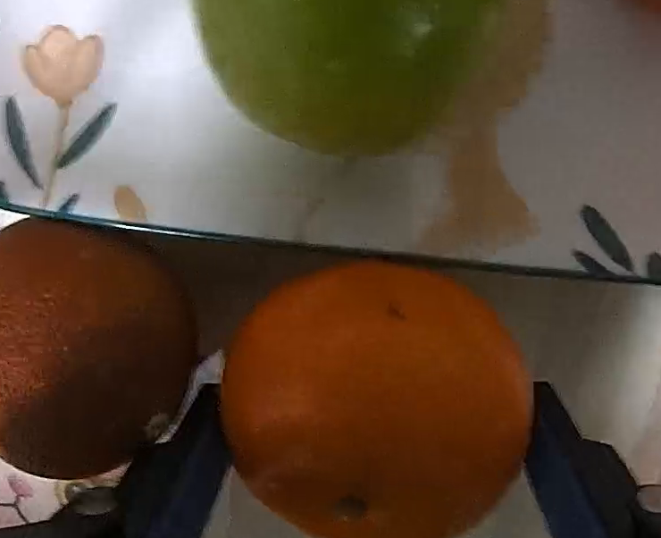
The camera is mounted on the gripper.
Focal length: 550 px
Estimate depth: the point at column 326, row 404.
Roughly 3.4 in
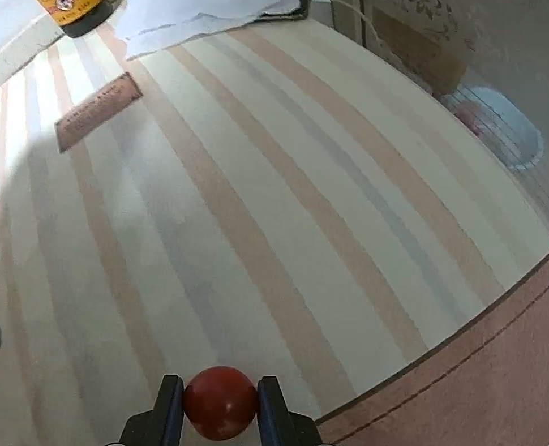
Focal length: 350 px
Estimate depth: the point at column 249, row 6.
Roughly 9.3 in
